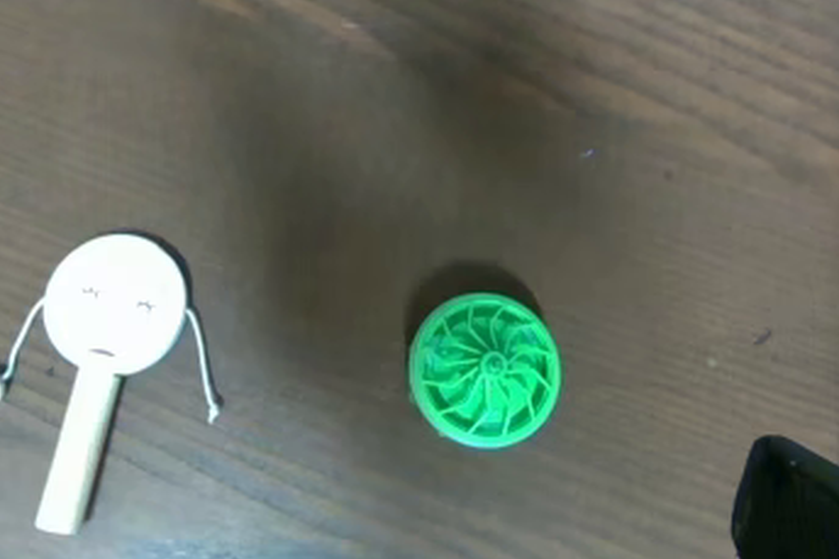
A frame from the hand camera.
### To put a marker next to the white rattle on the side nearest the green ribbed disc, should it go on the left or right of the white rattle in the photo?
right

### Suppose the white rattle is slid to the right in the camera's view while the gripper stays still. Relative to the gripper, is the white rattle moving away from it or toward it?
toward it

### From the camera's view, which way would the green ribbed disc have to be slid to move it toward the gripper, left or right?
left

